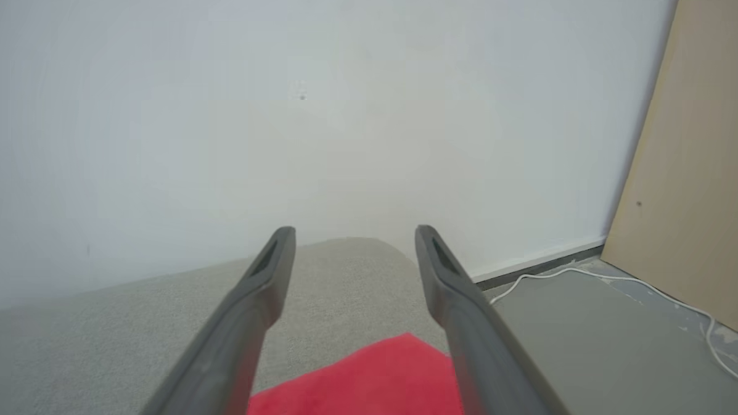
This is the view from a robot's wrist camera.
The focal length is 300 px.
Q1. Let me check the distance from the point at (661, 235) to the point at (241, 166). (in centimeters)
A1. It comes to 93.3 cm.

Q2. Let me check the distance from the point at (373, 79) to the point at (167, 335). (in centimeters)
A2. It comes to 42.9 cm.

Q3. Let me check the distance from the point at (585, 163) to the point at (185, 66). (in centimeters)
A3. It comes to 83.0 cm.

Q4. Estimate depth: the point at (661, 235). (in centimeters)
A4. The point at (661, 235) sits about 70.3 cm away.

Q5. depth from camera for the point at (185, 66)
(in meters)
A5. 0.396 m from the camera.

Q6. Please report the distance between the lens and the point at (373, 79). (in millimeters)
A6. That's 483 mm.

